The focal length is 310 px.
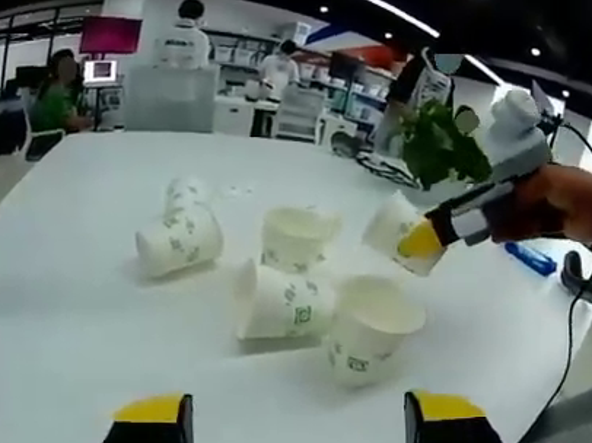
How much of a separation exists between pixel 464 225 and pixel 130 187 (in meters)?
0.569

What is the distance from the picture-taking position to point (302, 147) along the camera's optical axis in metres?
1.197

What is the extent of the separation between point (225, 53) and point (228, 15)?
57.5cm

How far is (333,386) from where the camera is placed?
248 mm

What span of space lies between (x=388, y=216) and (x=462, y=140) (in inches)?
22.89

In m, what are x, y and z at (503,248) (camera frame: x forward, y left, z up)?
(0.712, -0.574, -0.059)

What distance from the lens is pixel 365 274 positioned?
434 millimetres

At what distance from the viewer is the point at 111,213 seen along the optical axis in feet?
1.452

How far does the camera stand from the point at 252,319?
252mm

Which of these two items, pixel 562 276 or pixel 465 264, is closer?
pixel 465 264

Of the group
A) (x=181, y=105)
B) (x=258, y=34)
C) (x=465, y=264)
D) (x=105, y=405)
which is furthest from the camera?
(x=258, y=34)

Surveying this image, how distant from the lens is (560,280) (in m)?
0.616

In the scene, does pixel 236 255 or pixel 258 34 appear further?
pixel 258 34

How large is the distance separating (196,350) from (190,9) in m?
2.280

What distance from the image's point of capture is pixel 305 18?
3791mm

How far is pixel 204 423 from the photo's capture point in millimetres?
189

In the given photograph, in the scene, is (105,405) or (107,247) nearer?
(105,405)

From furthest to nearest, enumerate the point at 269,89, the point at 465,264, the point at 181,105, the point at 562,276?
the point at 269,89 > the point at 181,105 > the point at 562,276 > the point at 465,264

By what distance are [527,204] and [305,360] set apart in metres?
0.262

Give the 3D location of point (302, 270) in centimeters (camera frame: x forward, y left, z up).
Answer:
(34.3, -0.7, -5.4)

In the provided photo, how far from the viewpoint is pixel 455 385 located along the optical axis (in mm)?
264

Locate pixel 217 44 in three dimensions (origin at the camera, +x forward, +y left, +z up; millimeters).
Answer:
(3364, 973, 2265)

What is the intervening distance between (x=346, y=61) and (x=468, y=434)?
12.605ft
